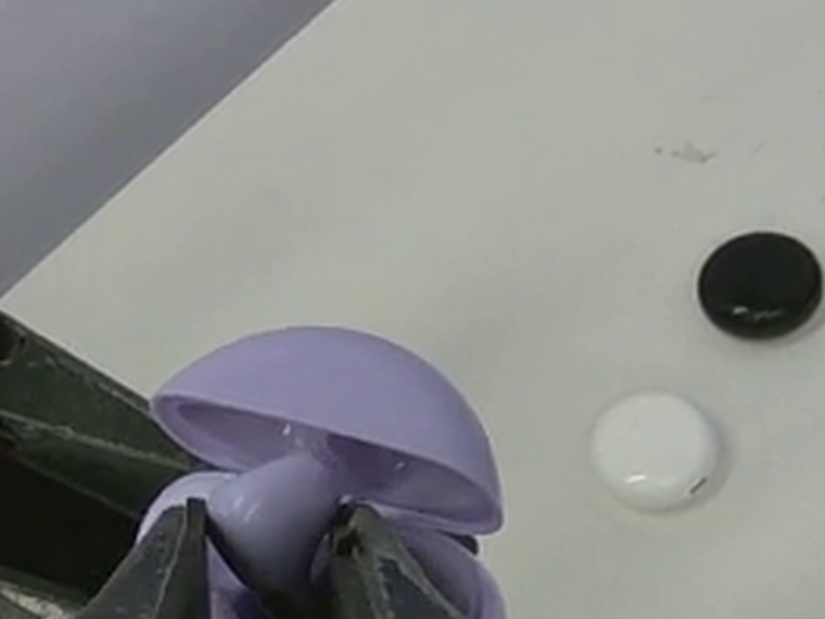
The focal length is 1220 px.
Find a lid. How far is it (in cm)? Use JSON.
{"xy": [334, 421], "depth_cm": 14.2}
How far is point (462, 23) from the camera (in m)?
0.680
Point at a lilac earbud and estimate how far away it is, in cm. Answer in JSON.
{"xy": [287, 514], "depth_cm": 14.8}
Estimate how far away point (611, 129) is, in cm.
59.4
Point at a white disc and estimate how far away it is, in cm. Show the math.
Pixel: (658, 449)
Opposite edges: (610, 406), (696, 492)
Span in the image = √((696 - 610)² + (492 - 406)²) = 122 px
Physical span ≈ 4.9 cm
Depth = focal length × physical span / span in the image = 1220 × 4.9 / 122 = 49.0 cm
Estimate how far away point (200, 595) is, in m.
0.131
